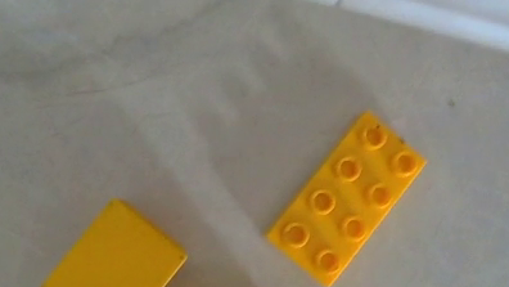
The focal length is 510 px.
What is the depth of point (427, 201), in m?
0.207
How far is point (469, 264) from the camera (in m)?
0.208
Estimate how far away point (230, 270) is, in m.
0.199
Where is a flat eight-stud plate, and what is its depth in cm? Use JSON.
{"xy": [346, 198], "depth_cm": 19.3}
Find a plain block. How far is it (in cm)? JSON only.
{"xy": [115, 273], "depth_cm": 16.4}
